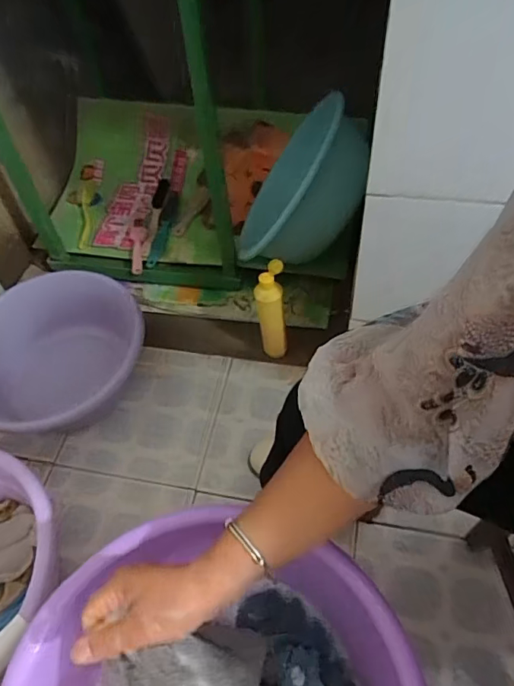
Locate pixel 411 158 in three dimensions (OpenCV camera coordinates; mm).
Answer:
(181, -216, 584)

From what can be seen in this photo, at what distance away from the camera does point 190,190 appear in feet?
4.128

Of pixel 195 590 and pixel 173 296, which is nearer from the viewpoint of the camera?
pixel 195 590

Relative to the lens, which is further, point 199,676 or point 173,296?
point 173,296

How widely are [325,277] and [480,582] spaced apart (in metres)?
0.660

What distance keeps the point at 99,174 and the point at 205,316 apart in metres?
0.512

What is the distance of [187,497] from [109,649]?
1.746 ft

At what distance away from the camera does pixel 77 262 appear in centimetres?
121.5

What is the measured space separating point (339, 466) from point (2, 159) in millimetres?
1076

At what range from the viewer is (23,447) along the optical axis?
3.286 ft

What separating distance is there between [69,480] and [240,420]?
1.136 ft

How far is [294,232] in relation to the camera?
36.51 inches

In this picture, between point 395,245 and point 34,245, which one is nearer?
point 395,245

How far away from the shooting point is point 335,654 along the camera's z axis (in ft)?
1.732

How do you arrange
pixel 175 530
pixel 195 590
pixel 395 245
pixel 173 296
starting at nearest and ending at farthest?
1. pixel 195 590
2. pixel 175 530
3. pixel 395 245
4. pixel 173 296

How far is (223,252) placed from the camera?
1300 mm

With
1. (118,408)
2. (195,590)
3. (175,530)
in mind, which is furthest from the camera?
(118,408)

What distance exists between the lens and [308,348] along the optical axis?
3.487 feet

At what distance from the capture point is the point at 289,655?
48.7 cm

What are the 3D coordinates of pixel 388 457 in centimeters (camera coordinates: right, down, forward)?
(10.2, 8.9, 38.6)

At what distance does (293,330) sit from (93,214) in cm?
61.0

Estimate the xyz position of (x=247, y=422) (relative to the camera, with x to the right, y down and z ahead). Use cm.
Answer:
(-1.9, 15.6, 98.2)

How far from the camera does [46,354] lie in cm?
109.7
